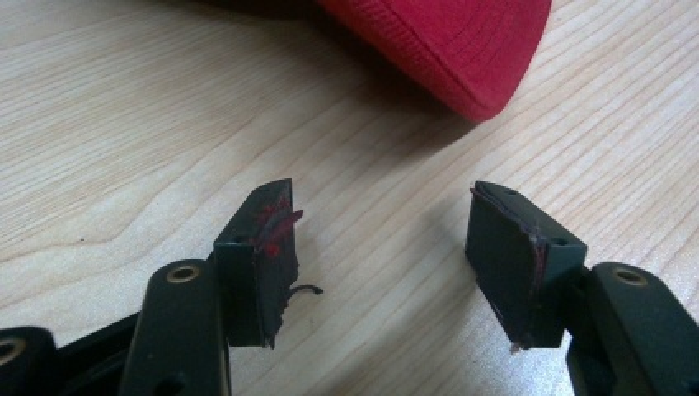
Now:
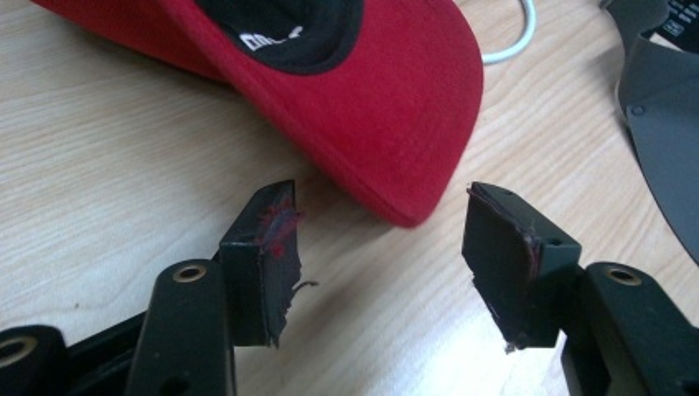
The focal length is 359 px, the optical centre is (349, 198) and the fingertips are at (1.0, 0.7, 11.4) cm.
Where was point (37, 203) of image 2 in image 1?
[47, 138]
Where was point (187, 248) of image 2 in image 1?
[200, 177]
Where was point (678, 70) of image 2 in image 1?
out of view
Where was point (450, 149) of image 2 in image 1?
[517, 50]
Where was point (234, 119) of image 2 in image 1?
[252, 43]
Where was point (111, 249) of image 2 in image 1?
[120, 181]
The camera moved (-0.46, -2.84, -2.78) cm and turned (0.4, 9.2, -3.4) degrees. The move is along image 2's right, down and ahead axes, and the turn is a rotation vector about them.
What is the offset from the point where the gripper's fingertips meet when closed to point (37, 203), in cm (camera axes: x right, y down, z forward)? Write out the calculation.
Same point in image 1: (47, 138)
Lens distortion: small
Without the rotation = (47, 138) rotated by (-0.4, -9.2, 3.4) degrees = (-62, 108)
Parallax in x = -62 − 37 = -99 px
Pixels from centre = -62 − 349 = -411 px
Depth = (focal length × move right − pixels from centre × move ahead) / parallax = (359 × (-0.46) − (-411) × (-2.78)) / (-99) = (-165.14 − 1142.58) / (-99) = -1307.72 / (-99) = 13.2 cm
Right of the camera = (x − centre x) × depth / focal length = (37 − 349) × 13.2 / 359 = -11.5 cm
Down from the camera = (y − centre y) × depth / focal length = (203 − 198) × 13.2 / 359 = 0.2 cm
From the fingertips = (right, down, depth) − fingertips = (-11.5, 0.2, 13.2) − (1.0, 0.7, 11.4) = (-12.5, -0.5, 1.8) cm
Would closing now pinch that exact spot? no
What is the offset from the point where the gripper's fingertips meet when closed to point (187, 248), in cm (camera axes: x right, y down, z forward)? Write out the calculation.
Same point in image 1: (200, 177)
Lens distortion: small
Without the rotation = (200, 177) rotated by (-0.4, -9.2, 3.4) degrees = (129, 166)
Parallax in y = 166 − 248 = -82 px
Pixels from centre = 166 − 198 = -32 px
Depth = (focal length × move down − pixels from centre × move ahead) / parallax = (359 × (-2.84) − (-32) × (-2.78)) / (-82) = (-1019.56 − 88.96) / (-82) = -1108.52 / (-82) = 13.5 cm
Right of the camera = (x − centre x) × depth / focal length = (187 − 349) × 13.5 / 359 = -6.1 cm
Down from the camera = (y − centre y) × depth / focal length = (248 − 198) × 13.5 / 359 = 1.9 cm
From the fingertips = (right, down, depth) − fingertips = (-6.1, 1.9, 13.5) − (1.0, 0.7, 11.4) = (-7.1, 1.2, 2.1) cm
Would closing now pinch that exact spot? no
